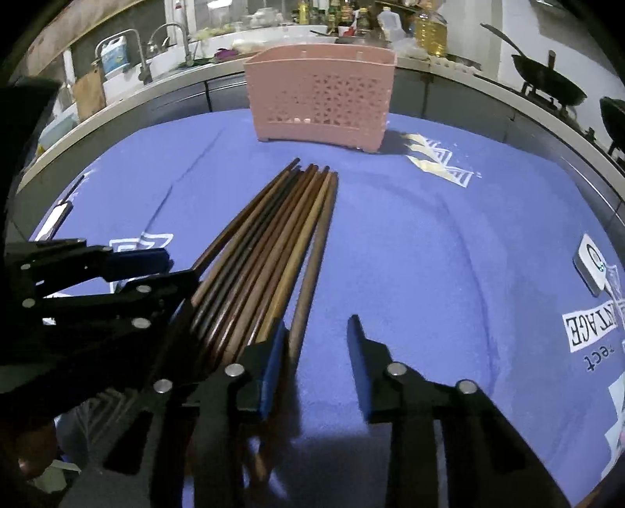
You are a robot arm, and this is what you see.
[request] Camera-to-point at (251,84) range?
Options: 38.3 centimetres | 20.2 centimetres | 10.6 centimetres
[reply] 20.2 centimetres
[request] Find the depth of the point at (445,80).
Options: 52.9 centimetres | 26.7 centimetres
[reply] 52.9 centimetres
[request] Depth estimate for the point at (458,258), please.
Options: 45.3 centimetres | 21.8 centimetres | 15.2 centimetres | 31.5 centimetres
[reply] 15.2 centimetres
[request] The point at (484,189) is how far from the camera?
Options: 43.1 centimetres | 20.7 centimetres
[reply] 20.7 centimetres
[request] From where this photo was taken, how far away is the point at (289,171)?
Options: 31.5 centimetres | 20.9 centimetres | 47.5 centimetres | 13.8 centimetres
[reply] 20.9 centimetres
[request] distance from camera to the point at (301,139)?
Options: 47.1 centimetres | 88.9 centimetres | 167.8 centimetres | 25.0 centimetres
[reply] 25.0 centimetres
